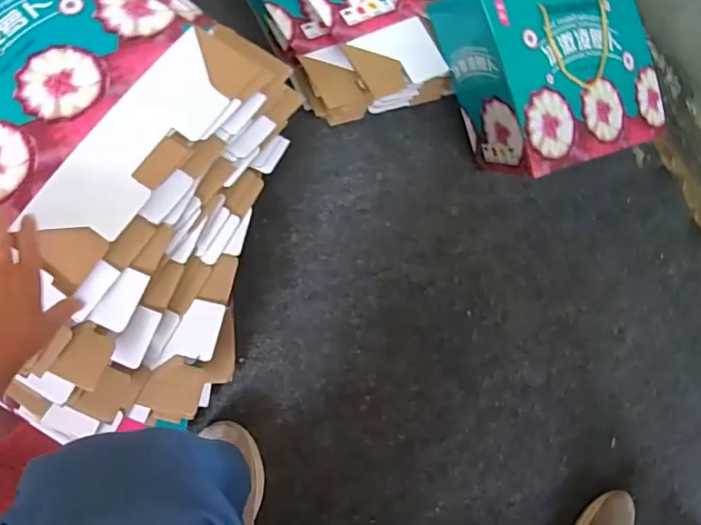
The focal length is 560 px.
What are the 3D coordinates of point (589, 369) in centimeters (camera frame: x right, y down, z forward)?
(35.7, 13.3, 75.6)

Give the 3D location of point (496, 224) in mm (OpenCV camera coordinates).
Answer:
(221, -62, 826)

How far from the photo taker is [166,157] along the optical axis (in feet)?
1.795

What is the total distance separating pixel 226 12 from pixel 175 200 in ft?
1.649

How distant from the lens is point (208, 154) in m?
0.593

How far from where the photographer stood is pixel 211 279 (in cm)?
62.7

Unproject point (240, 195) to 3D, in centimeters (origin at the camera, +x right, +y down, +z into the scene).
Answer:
(-12.7, -8.0, 65.5)

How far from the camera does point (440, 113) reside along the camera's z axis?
877 mm

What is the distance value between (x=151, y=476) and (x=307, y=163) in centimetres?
62.8

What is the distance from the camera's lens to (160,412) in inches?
22.66

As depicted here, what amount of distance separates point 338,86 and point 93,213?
0.416 metres

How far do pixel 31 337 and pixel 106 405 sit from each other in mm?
164

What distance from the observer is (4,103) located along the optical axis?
19.01 inches

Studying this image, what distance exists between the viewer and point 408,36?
771mm

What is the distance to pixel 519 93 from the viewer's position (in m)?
0.696

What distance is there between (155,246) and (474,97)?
49.0 centimetres

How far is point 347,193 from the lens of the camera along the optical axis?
796mm
